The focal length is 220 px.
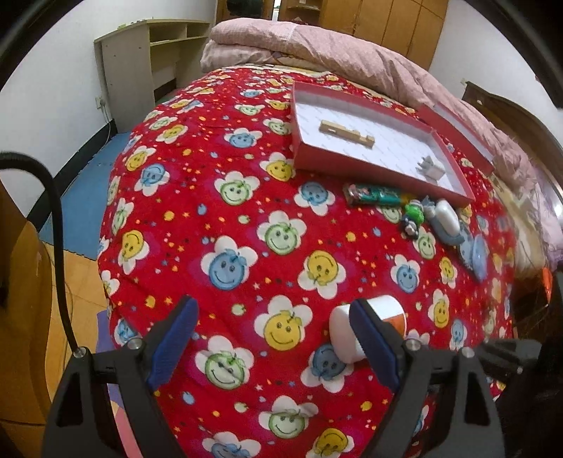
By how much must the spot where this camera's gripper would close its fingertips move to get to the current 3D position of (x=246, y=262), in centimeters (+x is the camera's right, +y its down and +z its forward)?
(-1.9, -1.9, 2.6)

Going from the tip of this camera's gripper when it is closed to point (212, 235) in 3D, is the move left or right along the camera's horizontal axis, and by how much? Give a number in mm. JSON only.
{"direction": "left", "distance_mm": 46}

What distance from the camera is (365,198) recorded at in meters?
0.19

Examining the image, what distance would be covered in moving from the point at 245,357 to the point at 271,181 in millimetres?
150

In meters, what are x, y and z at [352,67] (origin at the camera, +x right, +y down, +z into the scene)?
(0.294, -0.638, 0.561)

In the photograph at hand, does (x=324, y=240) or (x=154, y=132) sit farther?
(x=154, y=132)

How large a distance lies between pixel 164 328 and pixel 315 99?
342mm

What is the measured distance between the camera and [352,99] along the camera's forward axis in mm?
272

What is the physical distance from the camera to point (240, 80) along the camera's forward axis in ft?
1.17

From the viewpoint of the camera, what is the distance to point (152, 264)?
14.7 cm

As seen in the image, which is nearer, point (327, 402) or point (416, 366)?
point (416, 366)

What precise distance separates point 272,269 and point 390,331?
9.8 cm

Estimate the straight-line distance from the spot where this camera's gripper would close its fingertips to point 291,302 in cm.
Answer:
2.7

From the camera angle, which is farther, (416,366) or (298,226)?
(298,226)

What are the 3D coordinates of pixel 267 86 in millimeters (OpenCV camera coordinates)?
(-9, -290, 330)

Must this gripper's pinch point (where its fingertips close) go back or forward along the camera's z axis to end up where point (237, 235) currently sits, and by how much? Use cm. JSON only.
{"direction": "forward", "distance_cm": 3.6}

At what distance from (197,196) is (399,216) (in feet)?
0.67

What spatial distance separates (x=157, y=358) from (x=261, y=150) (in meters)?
0.21

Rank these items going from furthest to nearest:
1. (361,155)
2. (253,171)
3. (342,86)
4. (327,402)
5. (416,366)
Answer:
(342,86) → (361,155) → (253,171) → (327,402) → (416,366)

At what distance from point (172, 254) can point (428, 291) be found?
0.765ft

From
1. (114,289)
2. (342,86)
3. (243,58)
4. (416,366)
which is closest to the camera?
(416,366)

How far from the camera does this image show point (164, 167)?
185mm

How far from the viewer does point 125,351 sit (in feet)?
0.20

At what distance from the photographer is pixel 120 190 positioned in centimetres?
18.0

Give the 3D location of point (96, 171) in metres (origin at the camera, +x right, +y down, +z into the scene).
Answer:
(-0.971, -0.382, 0.851)

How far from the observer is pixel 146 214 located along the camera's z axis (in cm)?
16.5

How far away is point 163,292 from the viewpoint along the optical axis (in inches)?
5.40
